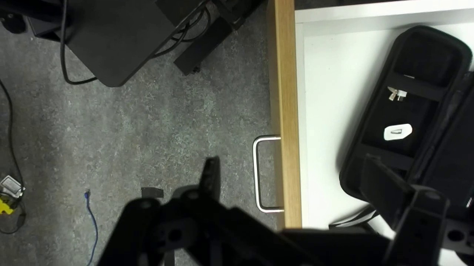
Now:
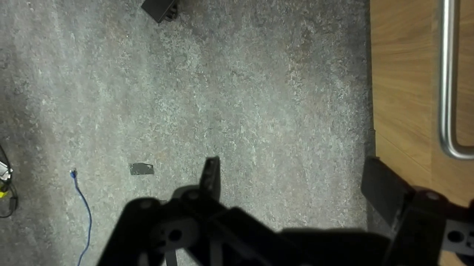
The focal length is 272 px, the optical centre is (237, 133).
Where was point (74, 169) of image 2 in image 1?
[88, 190]
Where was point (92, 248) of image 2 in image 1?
[93, 264]
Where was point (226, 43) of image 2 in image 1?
[237, 94]
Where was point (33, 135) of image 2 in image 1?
[52, 157]
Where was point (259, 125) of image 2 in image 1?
[259, 160]
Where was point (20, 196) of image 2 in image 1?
[28, 213]
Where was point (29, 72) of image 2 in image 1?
[59, 103]
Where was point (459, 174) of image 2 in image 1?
hidden
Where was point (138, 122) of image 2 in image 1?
[154, 152]
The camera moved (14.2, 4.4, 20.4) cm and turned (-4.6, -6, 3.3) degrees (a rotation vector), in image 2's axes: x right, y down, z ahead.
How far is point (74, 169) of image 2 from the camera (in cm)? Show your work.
Match in image 1: (88, 190)
Lens distortion: small
Corrected for the turn = (88, 190) rotated by (4.6, 6, -3.3) degrees = (128, 172)
Disparity in x = 128 - 74 = 54 px
Pixels from centre = 128 - 237 = -109 px
Depth = (focal length * move right - pixels from centre * move ahead) / disparity = (272 * 14.2 - (-109) * 20.4) / 54 = (3862.4 - (-2223.6)) / 54 = 6086 / 54 = 112.7 cm
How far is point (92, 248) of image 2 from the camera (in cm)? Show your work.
Match in image 1: (93, 264)
Lens distortion: small
Corrected for the turn = (93, 264) rotated by (4.6, 6, -3.3) degrees = (138, 239)
Disparity in x = 138 - 92 = 46 px
Pixels from centre = 138 - 237 = -99 px
Depth = (focal length * move right - pixels from centre * move ahead) / disparity = (272 * 14.2 - (-99) * 20.4) / 46 = (3862.4 - (-2019.6)) / 46 = 5882 / 46 = 127.9 cm
